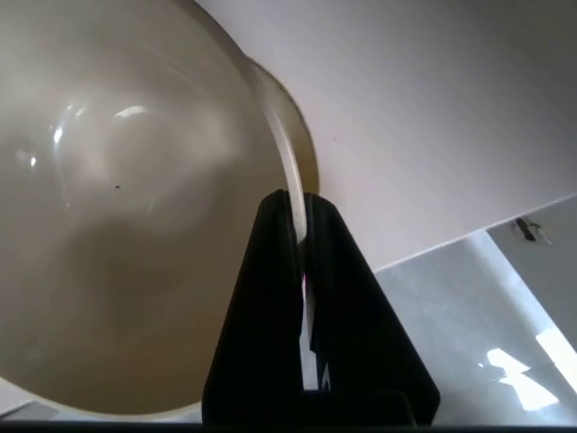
What's the range from the camera to the point at column 430, row 316? [centimeters] Reply in plain English. 57.9 cm or so.
The point at column 549, row 349 vs the point at column 182, row 87: is the first one farther from the camera? Yep
Estimate the true distance between the bowl near column 101, row 206 and the point at column 533, row 96. [centimeters] Reply in plain English. Best guess: 21.5 cm.
What's the distance to the bowl near column 101, row 206 from the camera position? [centimeters] Reply in plain English. Roughly 17.8 cm.
Tell me which of the point at column 148, row 218 and the point at column 458, row 356 is more distant from the lens. Reply in plain English. That's the point at column 458, row 356.
Work out how far the point at column 533, row 96 is from the camera's viewpoint. [centimeters] Reply in plain English. 19.9 cm from the camera.
What depth does the camera see the point at column 170, row 107 at? [centimeters] Reply in plain English. Around 16.9 cm.
Report the point-to-point distance between the point at column 458, row 356 and the point at column 170, row 107. [centimeters] Reply in plain English. Roughly 55.2 cm.
